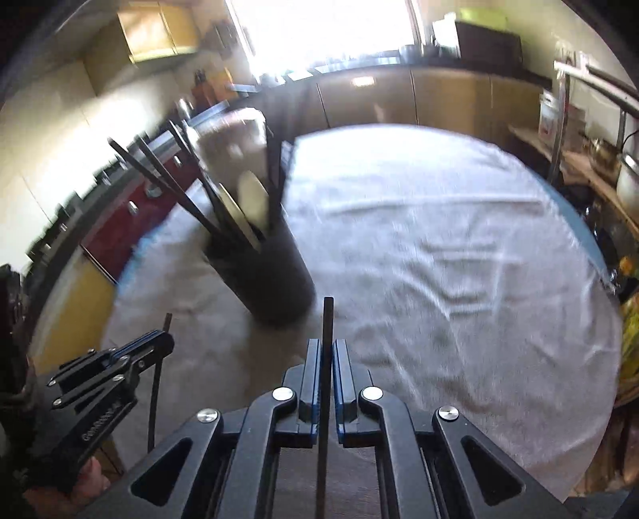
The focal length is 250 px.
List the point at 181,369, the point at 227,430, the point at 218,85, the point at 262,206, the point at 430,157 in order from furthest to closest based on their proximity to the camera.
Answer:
the point at 218,85, the point at 430,157, the point at 181,369, the point at 262,206, the point at 227,430

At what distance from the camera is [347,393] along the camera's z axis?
81mm

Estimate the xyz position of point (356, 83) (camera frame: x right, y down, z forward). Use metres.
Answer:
(0.142, -0.875, 0.817)

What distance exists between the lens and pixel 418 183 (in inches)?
13.80

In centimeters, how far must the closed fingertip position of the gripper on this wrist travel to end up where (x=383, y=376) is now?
9.2

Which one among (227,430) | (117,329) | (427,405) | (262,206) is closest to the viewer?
(227,430)

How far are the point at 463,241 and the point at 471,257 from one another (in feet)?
0.088

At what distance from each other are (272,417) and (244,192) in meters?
0.203

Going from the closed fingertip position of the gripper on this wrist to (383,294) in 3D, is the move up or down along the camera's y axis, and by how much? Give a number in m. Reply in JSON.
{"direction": "up", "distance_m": 0.024}

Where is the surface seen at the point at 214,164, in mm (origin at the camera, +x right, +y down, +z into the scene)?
(-214, -230, 406)

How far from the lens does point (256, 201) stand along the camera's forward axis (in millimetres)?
212

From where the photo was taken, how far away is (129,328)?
1.023 feet

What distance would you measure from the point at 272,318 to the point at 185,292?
178mm

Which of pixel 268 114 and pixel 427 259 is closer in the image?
pixel 427 259

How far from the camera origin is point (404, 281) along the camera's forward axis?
0.811ft

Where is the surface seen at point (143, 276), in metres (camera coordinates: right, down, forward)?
(-0.357, -0.010, 0.391)

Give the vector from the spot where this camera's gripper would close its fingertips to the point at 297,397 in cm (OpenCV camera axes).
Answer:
(-1.0, 0.4, -4.9)

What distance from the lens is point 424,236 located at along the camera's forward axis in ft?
0.915

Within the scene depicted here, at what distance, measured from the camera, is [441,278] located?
0.237 m

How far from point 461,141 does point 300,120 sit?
32.20 inches

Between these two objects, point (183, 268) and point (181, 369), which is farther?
point (183, 268)

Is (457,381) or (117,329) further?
(117,329)

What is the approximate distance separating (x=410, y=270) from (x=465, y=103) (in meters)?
1.147

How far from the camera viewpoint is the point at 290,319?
0.802 feet

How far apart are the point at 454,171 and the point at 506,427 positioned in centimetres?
39.2

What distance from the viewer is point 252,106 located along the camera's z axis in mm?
909

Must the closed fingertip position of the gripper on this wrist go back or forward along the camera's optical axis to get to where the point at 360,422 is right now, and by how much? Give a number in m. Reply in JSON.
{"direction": "back", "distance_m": 0.059}
